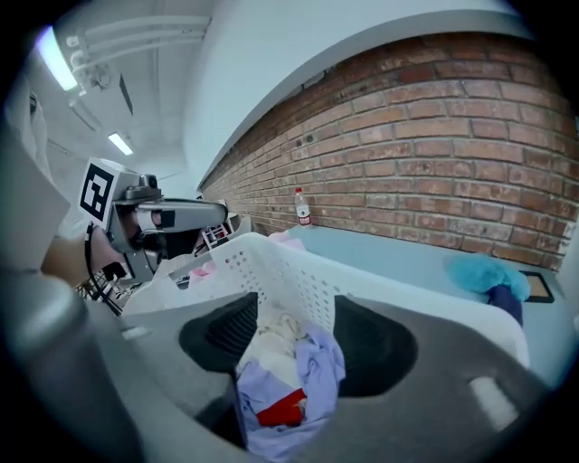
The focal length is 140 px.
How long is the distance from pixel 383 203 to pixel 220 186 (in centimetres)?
209.4

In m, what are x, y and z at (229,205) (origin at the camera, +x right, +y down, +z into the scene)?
(-0.926, -0.325, 1.886)

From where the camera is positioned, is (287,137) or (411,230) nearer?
(411,230)

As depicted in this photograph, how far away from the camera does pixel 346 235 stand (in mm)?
590

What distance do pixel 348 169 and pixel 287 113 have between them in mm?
427

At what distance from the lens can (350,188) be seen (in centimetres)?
52.5

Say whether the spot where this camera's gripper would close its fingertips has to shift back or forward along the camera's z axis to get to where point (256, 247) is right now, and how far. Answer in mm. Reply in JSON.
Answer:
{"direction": "forward", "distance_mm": 144}

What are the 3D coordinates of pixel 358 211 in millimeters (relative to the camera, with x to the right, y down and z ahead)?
(279, -70, 539)

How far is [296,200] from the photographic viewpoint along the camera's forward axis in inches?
26.69

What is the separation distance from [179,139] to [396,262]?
5.156 metres

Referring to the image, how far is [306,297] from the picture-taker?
19.4cm

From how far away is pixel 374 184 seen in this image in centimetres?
44.9

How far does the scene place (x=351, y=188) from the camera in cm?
52.2

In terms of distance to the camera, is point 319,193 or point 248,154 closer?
point 319,193

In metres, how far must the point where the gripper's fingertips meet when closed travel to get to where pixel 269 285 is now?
0.191

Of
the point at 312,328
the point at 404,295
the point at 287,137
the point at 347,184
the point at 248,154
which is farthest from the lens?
the point at 248,154

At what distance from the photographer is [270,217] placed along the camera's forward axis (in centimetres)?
111.1

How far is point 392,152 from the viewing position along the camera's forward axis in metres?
0.355

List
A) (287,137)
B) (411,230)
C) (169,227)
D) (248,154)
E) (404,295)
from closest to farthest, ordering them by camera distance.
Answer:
(404,295) → (169,227) → (411,230) → (287,137) → (248,154)

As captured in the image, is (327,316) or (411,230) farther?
(411,230)

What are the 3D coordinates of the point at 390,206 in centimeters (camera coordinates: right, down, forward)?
(35.7, -7.7, 43.4)

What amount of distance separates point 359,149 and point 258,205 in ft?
3.084

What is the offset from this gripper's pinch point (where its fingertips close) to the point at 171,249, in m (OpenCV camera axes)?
(-0.145, -0.026, 0.032)

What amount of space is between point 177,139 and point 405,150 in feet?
16.488

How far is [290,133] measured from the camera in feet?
2.011

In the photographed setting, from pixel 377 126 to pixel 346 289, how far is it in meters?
0.509

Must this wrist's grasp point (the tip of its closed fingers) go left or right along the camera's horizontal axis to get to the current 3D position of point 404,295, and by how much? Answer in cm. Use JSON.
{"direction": "right", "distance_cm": 9.4}
